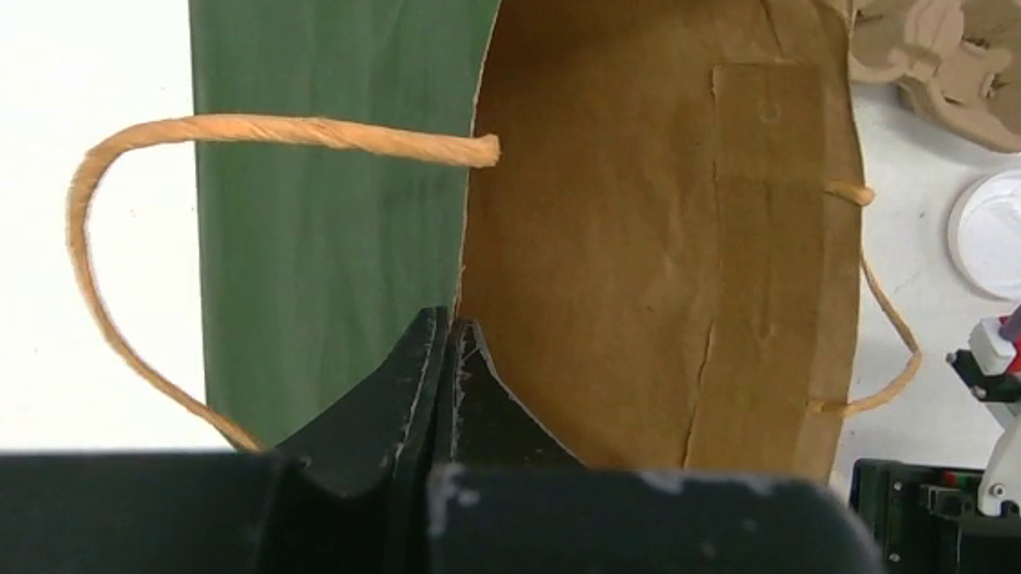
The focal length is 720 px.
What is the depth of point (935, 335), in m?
0.504
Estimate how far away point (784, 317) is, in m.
0.241
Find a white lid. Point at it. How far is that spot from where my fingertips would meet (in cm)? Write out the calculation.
Where the fingertips would meet: pixel (448, 329), depth ≈ 14.9 cm
White lid: pixel (1001, 230), depth ≈ 49.6 cm
Ahead = object depth - fingertip depth = 49.6 - 14.9 = 34.7 cm
Right of the fingertips ≈ 37.8 cm
Down from the fingertips ≈ -2.9 cm
Straight-line distance = sqrt(ahead^2 + right^2 + down^2) = sqrt(34.7^2 + 37.8^2 + (-2.9)^2) = 51.4 cm
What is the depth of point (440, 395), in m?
0.098
